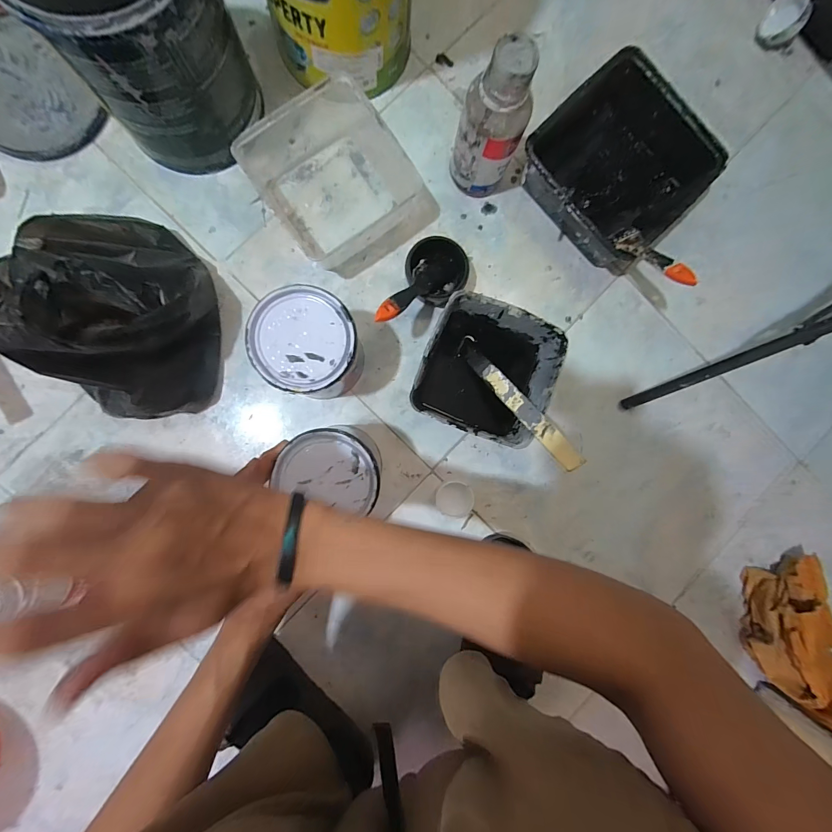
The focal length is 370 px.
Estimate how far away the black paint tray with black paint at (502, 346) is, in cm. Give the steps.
Edges: (427, 346), (553, 391)
True span ≈ 17.5 cm
Span in pixels = √((553 - 427)² + (391 - 346)²) = 134 px
Distance = focal length × true span / span in pixels = 370 × 17.5 / 134 = 48.3 cm
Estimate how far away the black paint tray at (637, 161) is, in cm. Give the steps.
Edges: (548, 117), (675, 262)
True span ≈ 26.0 cm
Span in pixels = √((675 - 548)² + (262 - 117)²) = 193 px
Distance = focal length × true span / span in pixels = 370 × 26.0 / 193 = 49.8 cm
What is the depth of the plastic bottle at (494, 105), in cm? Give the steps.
Edges: (518, 32), (474, 197)
True span ≈ 20.0 cm
Span in pixels = √((518 - 474)² + (197 - 32)²) = 171 px
Distance = focal length × true span / span in pixels = 370 × 20.0 / 171 = 43.3 cm
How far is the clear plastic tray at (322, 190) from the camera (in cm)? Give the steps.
Edges: (283, 104), (386, 254)
True span ≈ 23.1 cm
Span in pixels = √((386 - 283)² + (254 - 104)²) = 182 px
Distance = focal length × true span / span in pixels = 370 × 23.1 / 182 = 47.0 cm
